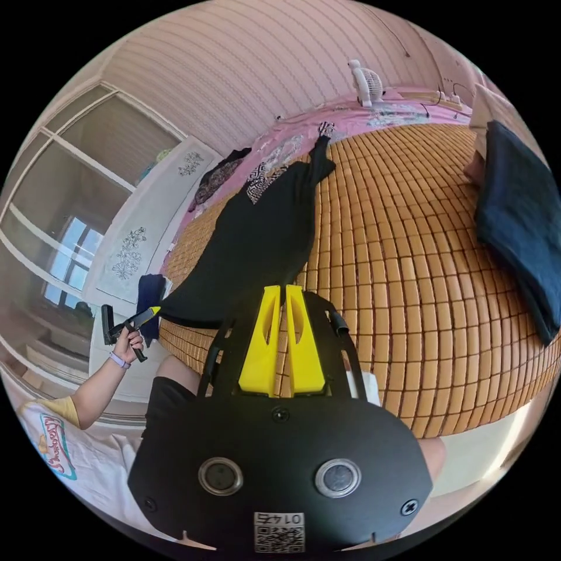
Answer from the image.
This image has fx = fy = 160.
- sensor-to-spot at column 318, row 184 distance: 0.395 m
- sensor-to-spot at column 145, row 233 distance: 0.931 m
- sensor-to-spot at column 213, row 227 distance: 0.686 m
